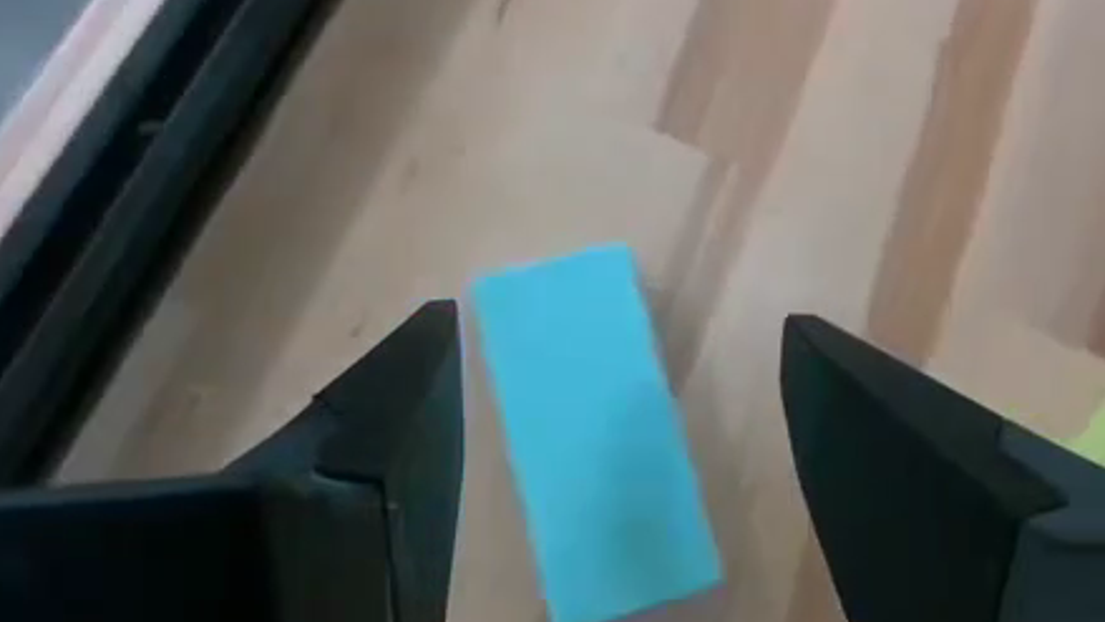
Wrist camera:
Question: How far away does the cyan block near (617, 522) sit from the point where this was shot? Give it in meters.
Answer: 0.135 meters

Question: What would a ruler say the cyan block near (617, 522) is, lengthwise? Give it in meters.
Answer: 0.060 meters

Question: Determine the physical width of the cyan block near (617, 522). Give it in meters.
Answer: 0.029 meters

